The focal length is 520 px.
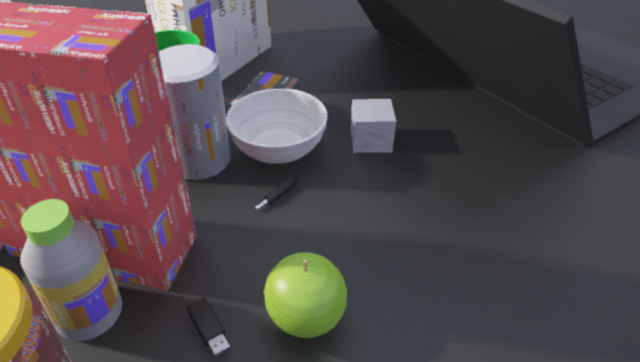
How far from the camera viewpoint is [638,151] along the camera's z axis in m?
0.560

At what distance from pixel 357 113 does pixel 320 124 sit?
0.135 feet

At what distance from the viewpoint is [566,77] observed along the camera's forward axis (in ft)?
1.514

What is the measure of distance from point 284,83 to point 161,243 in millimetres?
321

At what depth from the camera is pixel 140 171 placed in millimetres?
340

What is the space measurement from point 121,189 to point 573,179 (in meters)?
0.421

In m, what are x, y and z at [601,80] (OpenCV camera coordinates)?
(0.332, -0.120, 0.640)

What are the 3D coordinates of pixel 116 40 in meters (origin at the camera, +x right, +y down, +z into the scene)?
(-0.120, -0.082, 0.291)

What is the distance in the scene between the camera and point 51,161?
0.343 m

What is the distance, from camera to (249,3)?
648 millimetres

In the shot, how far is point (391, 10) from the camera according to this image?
63.6cm

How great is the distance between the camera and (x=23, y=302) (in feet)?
0.840

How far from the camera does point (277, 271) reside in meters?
0.375

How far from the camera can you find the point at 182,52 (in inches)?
18.35

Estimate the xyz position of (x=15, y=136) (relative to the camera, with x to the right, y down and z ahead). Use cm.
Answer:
(-20.7, -3.0, 33.4)
